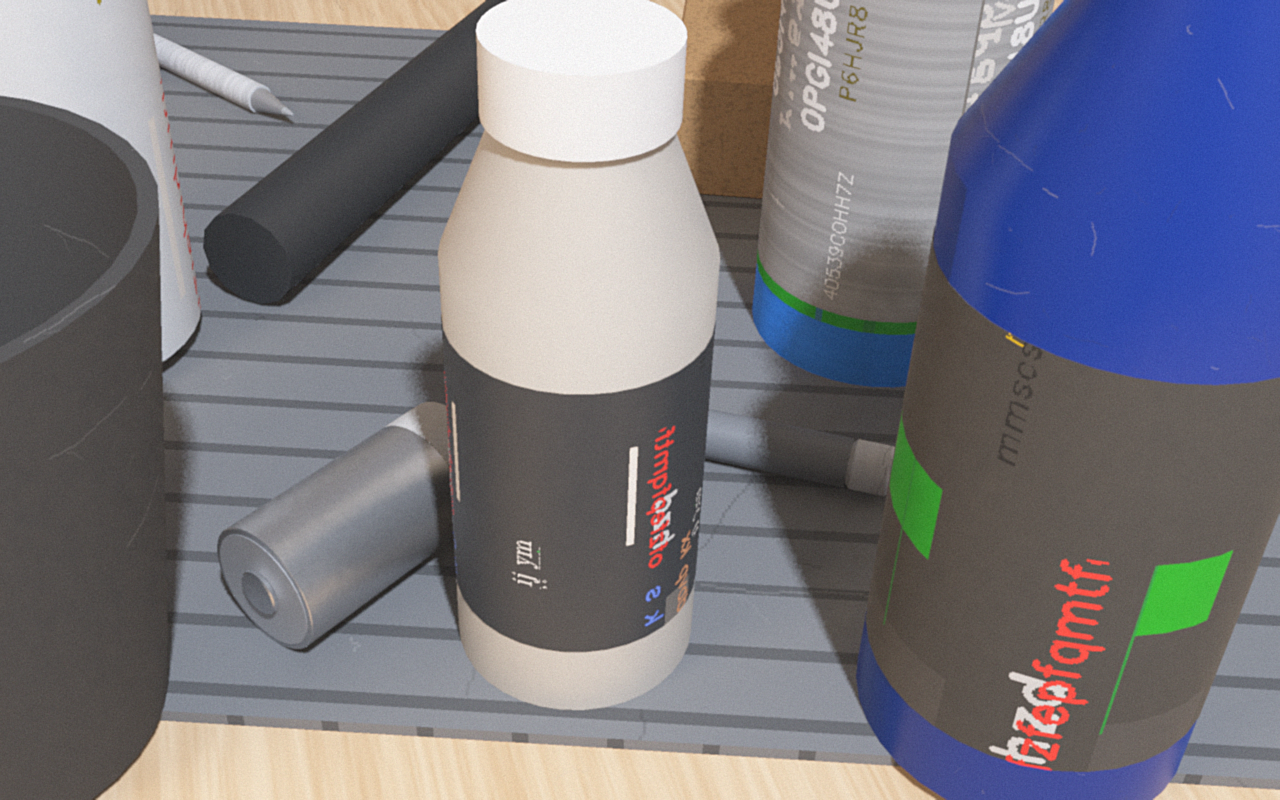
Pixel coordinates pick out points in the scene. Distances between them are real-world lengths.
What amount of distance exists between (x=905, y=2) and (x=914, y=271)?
0.205 feet

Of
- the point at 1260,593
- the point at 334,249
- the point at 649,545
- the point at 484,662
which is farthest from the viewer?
the point at 334,249

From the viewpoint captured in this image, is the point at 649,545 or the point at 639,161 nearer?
the point at 639,161

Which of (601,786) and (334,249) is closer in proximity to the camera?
(601,786)

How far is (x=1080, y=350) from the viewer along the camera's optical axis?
0.635 feet

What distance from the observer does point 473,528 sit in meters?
0.249

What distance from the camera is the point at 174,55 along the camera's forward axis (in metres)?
0.460

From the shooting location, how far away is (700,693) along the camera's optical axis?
0.883 ft

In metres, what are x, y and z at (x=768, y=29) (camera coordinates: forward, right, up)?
(0.421, 0.037, 0.106)

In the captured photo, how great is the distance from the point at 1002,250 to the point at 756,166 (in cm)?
21.8

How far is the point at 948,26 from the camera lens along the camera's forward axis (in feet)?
0.959

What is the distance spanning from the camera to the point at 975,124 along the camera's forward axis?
0.670 ft

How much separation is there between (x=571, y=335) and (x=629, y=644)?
68 millimetres

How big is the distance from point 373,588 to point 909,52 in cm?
14.9

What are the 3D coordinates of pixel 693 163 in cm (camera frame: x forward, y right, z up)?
(41.0, 1.5, 6.6)

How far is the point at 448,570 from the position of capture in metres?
0.292

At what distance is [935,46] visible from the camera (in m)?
0.295

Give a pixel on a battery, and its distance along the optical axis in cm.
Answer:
(343, 530), 26.7 cm
